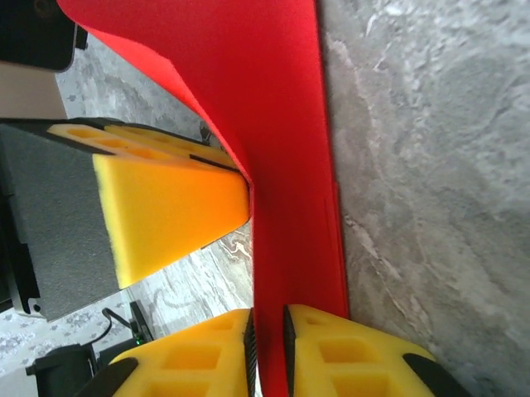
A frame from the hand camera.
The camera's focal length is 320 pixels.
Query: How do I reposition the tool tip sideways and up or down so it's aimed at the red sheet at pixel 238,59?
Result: left: 0.008 metres, up: 0.069 metres
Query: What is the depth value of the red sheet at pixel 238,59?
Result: 0.082 metres
